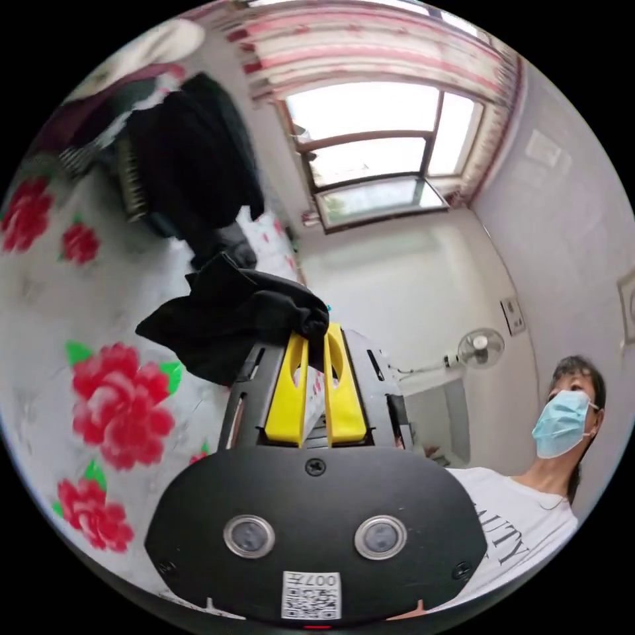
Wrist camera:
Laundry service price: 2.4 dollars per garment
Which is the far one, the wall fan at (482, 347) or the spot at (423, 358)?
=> spot at (423, 358)
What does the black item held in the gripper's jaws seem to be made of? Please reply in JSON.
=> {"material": "fabric"}
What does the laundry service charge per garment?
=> 2.4 dollars
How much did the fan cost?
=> Can't tell from the photo
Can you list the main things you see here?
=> Gripper, dark clothes, floral-patterned surface, window, curtains, fan, masked person
